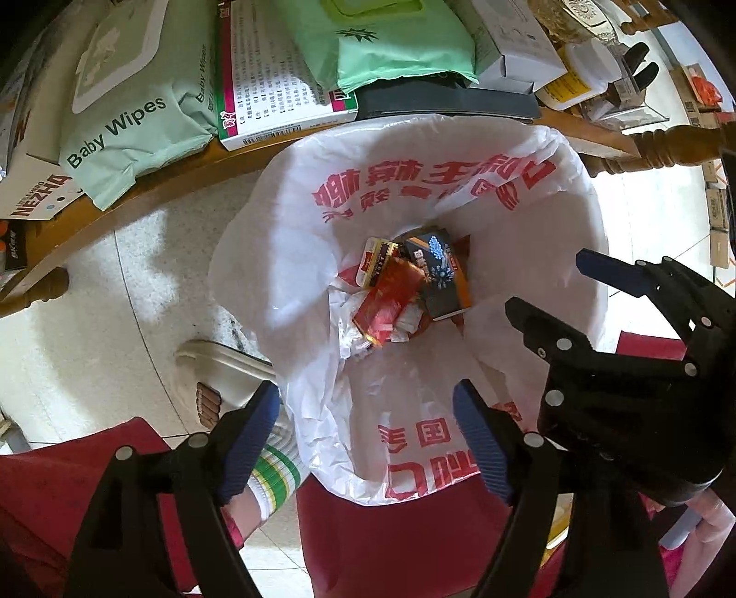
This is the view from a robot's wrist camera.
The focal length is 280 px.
closest to cam between point column 353, row 193 and point column 429, row 518? Reply in plain English.
Point column 353, row 193 is nearer.
Looking at this photo, what's the depth of point column 380, row 282? Reply in plain English.
That's 306 mm.
Which of point column 405, row 398 and point column 150, row 186 is at the front, depth-wise? Reply in plain English.
Pretty sure it's point column 150, row 186.
Let me know the depth of point column 243, row 89. Reply in plain English.
About 122 mm.
